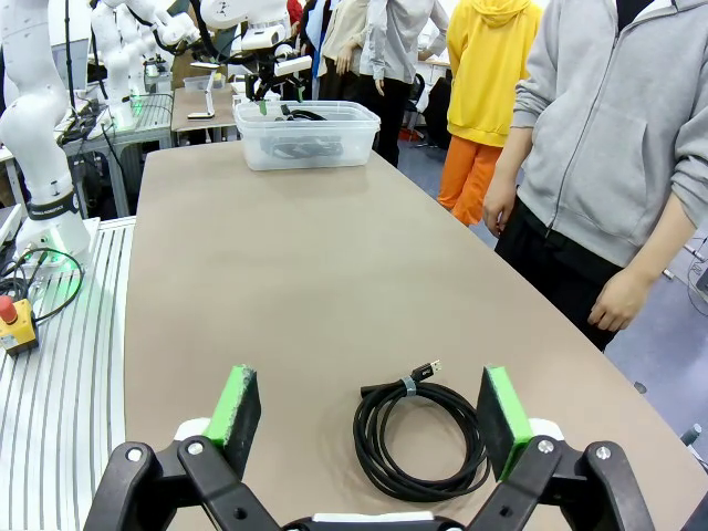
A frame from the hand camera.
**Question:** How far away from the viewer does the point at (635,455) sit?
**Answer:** Maybe 35.5 centimeters.

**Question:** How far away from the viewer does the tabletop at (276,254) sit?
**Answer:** Maybe 60.9 centimeters.

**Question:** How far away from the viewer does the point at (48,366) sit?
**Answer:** Maybe 53.9 centimeters.

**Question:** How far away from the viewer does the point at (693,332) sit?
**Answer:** Maybe 192.0 centimeters.

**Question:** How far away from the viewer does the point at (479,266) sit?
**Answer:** Maybe 64.1 centimeters.

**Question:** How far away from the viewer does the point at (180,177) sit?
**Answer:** Maybe 81.8 centimeters.

